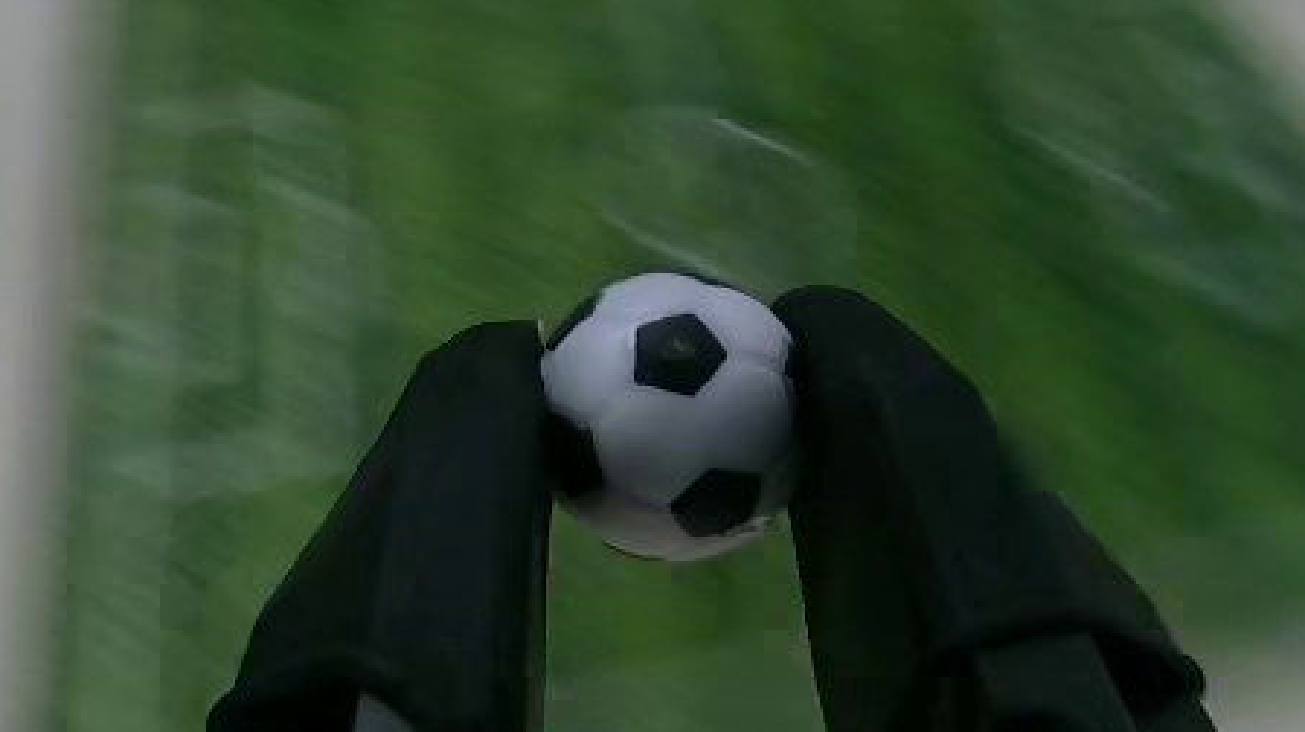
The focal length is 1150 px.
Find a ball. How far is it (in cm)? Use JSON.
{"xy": [669, 416], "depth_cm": 8.3}
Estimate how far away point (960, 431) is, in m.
0.073
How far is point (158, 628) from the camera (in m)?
0.162
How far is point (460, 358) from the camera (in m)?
0.085
